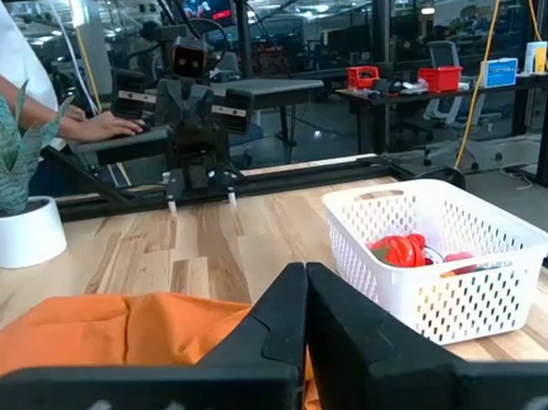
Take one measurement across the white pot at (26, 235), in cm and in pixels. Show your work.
Physical size ~ 7.3 cm
Edge pixels: (19, 214), (32, 264)
Size in the image = sqrt((32 - 19)**2 + (264 - 214)**2) = 52 px
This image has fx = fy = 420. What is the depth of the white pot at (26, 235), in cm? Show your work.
Depth = focal length * physical size / size in the image = 420 * 7.3 / 52 = 59.0 cm
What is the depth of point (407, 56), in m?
3.653
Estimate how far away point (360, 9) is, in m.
3.481
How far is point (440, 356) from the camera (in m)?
0.060
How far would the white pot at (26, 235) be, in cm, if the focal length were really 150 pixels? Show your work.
Depth = focal length * physical size / size in the image = 150 * 7.3 / 52 = 21.1 cm
